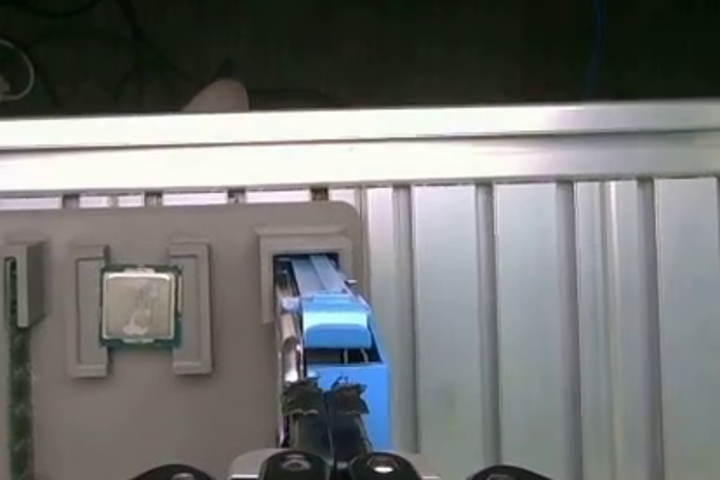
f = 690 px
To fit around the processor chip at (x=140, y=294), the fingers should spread 3 centimetres.
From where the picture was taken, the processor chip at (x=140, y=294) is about 31 centimetres away.
